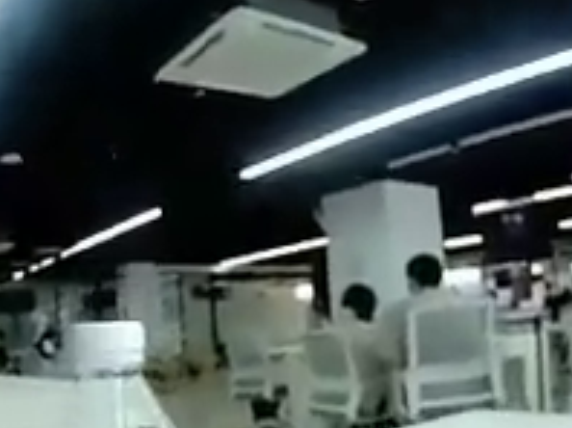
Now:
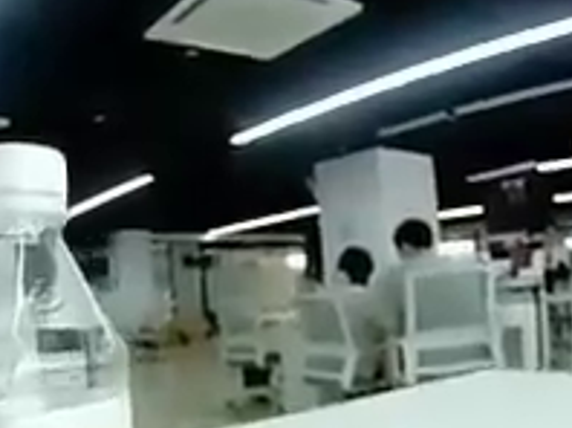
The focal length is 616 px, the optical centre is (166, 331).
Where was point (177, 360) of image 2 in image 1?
[187, 392]
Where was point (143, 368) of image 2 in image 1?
[162, 409]
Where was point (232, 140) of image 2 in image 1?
[240, 174]
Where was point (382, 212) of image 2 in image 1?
[389, 243]
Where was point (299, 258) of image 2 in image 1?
[307, 290]
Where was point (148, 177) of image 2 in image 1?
[157, 211]
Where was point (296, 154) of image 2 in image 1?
[303, 188]
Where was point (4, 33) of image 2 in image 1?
[18, 73]
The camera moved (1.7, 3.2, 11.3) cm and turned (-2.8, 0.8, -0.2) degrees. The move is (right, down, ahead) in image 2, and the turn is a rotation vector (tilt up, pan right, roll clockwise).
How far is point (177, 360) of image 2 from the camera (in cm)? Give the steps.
Match in image 1: (187, 392)
Lens distortion: small
With the camera's turn undone = (187, 392) rotated by (2.8, -0.8, 0.2) degrees = (178, 362)
Parallax in y = 362 − 360 = 2 px, too small to triangulate
Estimated depth ≈ 534.2 cm
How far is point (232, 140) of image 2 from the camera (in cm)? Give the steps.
Match in image 1: (240, 174)
Lens distortion: too large to triangulate
Estimated depth ≈ 543.2 cm
